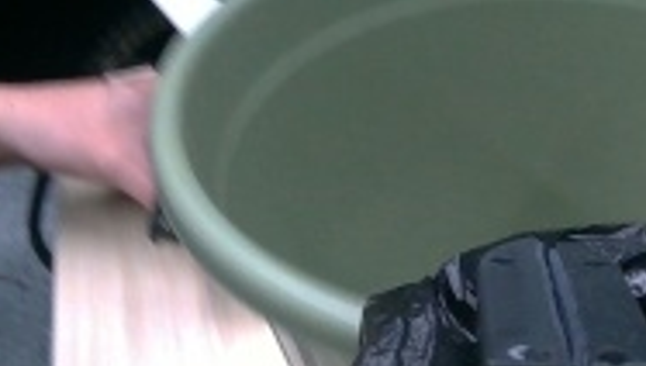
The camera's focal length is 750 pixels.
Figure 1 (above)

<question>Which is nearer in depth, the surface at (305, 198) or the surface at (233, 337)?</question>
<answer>The surface at (305, 198) is the nearer one.</answer>
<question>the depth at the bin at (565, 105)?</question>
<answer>The camera is 305 mm from the bin at (565, 105).</answer>
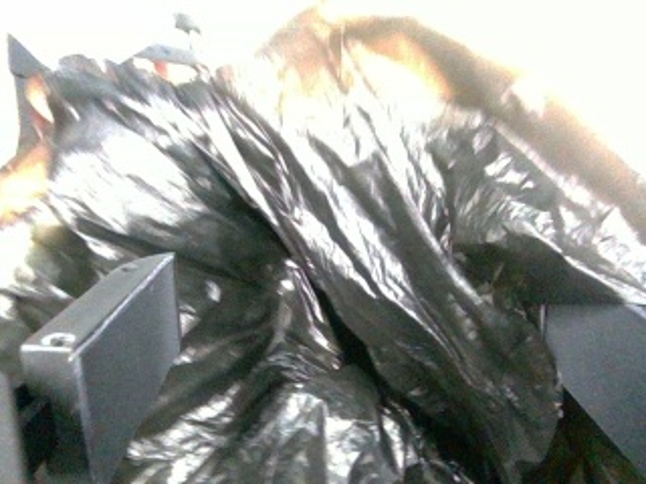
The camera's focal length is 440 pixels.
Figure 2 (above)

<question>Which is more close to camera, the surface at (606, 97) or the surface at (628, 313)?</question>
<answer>The closer one is the surface at (628, 313).</answer>
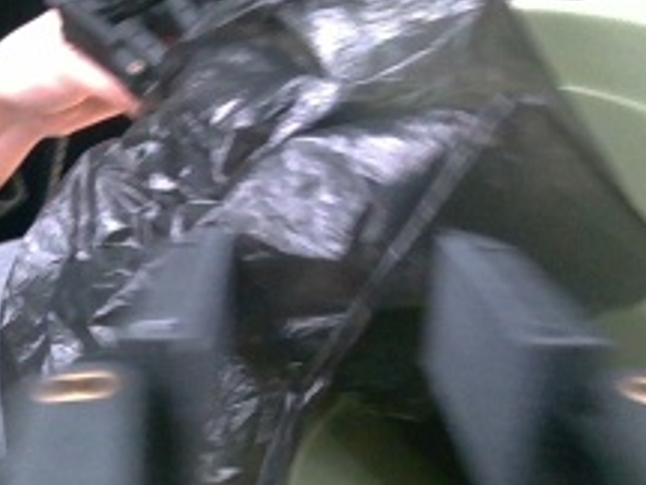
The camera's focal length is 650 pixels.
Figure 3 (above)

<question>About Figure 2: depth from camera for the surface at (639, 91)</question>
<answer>Looks like 359 mm.</answer>
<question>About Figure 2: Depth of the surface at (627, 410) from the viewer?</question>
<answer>The camera is 74 mm from the surface at (627, 410).</answer>
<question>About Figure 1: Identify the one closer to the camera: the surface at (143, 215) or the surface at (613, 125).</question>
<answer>Closer: the surface at (613, 125)</answer>
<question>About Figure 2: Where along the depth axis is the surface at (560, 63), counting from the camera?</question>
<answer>Somewhere near 362 mm.</answer>
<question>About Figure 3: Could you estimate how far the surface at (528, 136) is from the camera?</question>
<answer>Looks like 148 mm.</answer>
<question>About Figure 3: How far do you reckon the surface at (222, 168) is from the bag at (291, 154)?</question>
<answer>I'd say 22 mm.</answer>
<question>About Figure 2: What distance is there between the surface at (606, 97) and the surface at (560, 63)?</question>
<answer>Looks like 46 mm.</answer>
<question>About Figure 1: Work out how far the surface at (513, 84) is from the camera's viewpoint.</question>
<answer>It's about 306 mm away.</answer>
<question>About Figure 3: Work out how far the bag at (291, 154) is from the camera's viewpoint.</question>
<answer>Approximately 141 mm.</answer>
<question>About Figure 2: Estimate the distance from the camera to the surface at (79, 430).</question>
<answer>It's roughly 62 mm from the lens.</answer>
